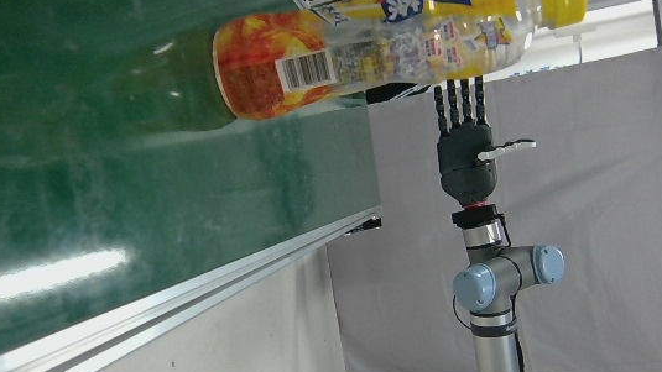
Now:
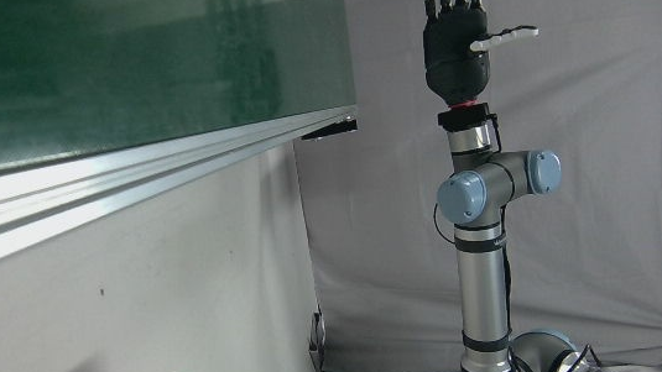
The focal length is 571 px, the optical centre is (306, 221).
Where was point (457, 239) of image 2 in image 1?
[472, 324]
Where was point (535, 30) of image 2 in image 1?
[533, 143]
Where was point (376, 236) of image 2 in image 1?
[403, 323]
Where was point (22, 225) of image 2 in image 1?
[192, 305]
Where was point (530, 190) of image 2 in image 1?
[537, 281]
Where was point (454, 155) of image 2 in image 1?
[469, 249]
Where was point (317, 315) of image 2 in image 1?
out of view
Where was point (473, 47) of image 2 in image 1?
[480, 157]
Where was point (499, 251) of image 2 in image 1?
[511, 336]
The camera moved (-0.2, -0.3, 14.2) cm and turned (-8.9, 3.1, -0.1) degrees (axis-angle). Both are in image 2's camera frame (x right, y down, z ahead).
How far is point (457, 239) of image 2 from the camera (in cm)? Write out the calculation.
In image 1: (472, 324)
Lens distortion: small
Without the rotation = (472, 324) rotated by (8.9, -3.1, 0.1) degrees = (437, 234)
Shift in x = 437 − 457 = -20 px
Pixels from centre = 437 − 306 = 131 px
Depth = (focal length × move right − pixels from centre × move ahead) ÷ shift = (571 × (-0.2) − 131 × 14.2) ÷ (-20) = (-114.2 − 1860.2) ÷ (-20) = -1974.4 ÷ (-20) = 98.7 cm
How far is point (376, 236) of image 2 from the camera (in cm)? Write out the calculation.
In image 1: (403, 323)
Lens distortion: small
Without the rotation = (403, 323) rotated by (8.9, -3.1, 0.1) degrees = (370, 233)
Shift in x = 370 − 376 = -6 px, too small to triangulate
Depth by eye ≈ 147.1 cm
